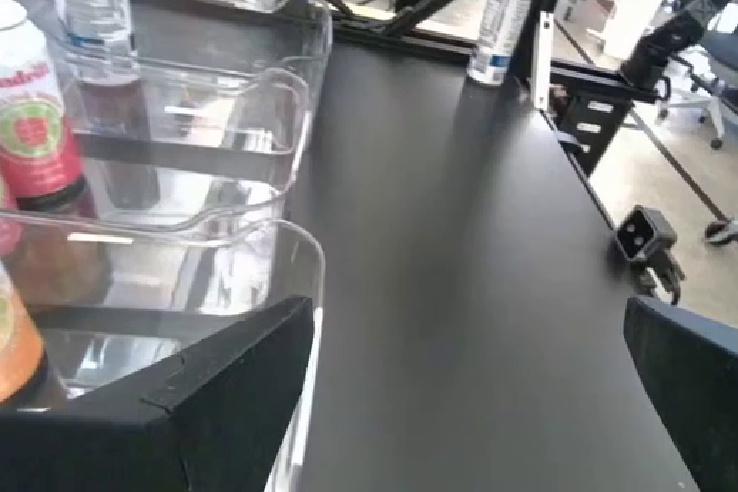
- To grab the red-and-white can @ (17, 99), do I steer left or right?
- That's left.
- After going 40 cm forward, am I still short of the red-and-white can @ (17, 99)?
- no
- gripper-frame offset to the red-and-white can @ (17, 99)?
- It's 26.6 cm left, 4.1 cm up and 19.7 cm forward in the gripper's frame.
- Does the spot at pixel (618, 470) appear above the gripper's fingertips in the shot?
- No.
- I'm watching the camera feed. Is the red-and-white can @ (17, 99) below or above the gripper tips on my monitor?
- In the picture, the red-and-white can @ (17, 99) is above the gripper tips.
